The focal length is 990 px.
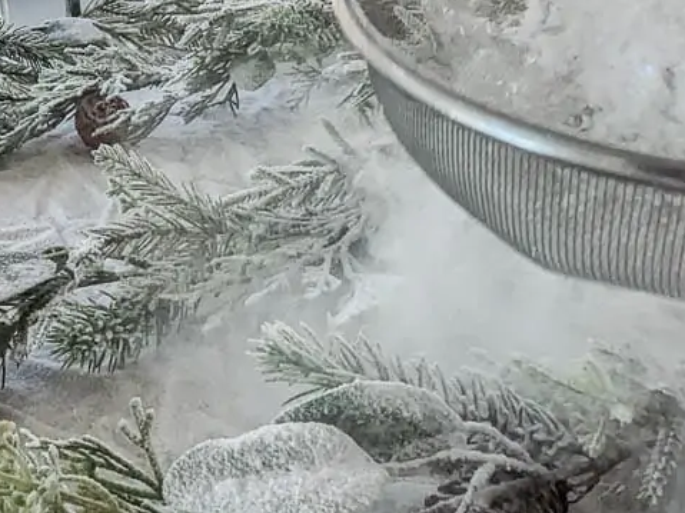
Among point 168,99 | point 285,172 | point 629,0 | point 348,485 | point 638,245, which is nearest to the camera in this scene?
point 348,485

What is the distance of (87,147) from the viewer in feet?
2.85

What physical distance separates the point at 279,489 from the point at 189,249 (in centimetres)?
28

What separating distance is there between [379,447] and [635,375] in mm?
154

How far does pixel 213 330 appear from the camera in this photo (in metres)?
0.64

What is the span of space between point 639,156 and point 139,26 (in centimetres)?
66

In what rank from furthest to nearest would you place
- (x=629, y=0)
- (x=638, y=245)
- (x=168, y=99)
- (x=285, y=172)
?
(x=168, y=99) → (x=285, y=172) → (x=629, y=0) → (x=638, y=245)

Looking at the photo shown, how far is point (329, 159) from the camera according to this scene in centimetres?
75

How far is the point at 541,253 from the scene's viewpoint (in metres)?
0.56

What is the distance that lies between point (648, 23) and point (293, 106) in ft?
1.40

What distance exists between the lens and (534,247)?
562mm

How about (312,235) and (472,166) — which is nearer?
(472,166)

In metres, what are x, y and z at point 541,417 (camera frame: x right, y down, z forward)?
(0.10, 0.08, 0.50)

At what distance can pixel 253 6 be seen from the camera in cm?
93

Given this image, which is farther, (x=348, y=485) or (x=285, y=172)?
(x=285, y=172)

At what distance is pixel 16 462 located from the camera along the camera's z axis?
1.39 ft

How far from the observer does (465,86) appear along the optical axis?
63cm

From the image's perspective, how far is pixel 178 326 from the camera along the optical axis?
2.08ft

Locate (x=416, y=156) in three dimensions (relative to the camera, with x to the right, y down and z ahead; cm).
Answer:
(5, -6, 61)

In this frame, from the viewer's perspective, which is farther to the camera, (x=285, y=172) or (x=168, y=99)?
(x=168, y=99)

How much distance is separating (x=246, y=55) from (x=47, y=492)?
0.58 metres

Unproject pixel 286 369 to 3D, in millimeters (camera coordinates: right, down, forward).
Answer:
(-29, 59, 514)

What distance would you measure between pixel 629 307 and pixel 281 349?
0.24m
